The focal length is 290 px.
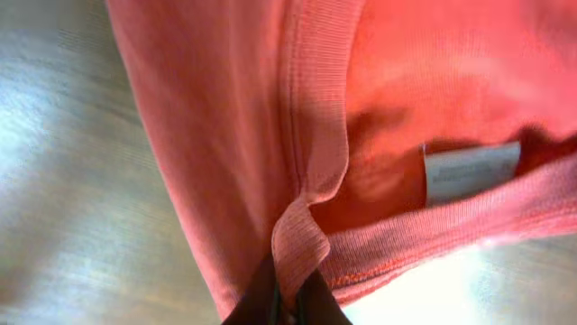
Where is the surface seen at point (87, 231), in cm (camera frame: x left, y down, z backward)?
(15.9, 5.6, -23.2)

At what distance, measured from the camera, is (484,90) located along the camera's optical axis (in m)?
0.159

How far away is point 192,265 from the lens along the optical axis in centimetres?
24.2

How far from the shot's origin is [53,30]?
160 millimetres

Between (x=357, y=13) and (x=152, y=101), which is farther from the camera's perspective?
(x=152, y=101)

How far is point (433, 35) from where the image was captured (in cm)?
14.5

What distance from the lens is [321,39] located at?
0.476 ft

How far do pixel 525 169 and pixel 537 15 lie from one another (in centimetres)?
8.8

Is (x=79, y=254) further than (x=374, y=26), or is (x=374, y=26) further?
(x=79, y=254)

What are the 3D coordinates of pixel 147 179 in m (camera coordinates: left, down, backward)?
(0.096, 0.012, -0.203)

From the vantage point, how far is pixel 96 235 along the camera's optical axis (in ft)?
0.764

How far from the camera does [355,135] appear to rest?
171 mm

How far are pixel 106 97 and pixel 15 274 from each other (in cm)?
21.6

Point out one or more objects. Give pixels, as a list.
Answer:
- soft red-orange shirt (207, 126)

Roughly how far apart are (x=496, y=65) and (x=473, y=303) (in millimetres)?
197

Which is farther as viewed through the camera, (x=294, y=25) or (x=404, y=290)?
(x=404, y=290)

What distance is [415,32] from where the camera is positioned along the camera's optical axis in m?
0.144

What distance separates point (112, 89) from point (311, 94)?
11.9 centimetres
